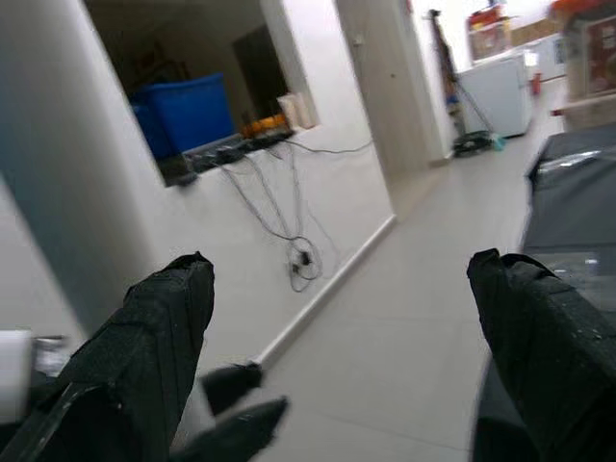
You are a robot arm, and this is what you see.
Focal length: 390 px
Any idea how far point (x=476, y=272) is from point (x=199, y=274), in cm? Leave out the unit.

7.1

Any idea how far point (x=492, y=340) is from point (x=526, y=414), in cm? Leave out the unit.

1.8

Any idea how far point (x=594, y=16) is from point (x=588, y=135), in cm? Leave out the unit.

47.1

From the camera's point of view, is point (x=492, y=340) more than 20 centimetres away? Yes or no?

No

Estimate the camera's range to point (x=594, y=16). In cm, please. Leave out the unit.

100.5

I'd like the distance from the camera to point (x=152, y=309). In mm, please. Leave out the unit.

77

